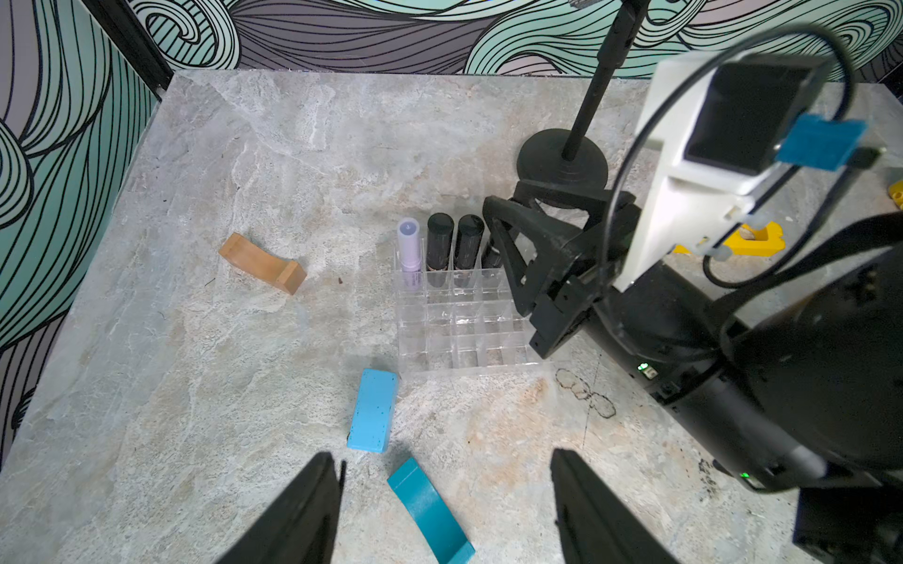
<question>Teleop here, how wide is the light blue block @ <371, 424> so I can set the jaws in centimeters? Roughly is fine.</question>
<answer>3cm</answer>
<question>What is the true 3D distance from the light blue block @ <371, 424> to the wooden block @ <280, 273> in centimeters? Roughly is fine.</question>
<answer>17cm</answer>
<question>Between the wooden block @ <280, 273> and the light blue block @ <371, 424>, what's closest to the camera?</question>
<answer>the light blue block</answer>
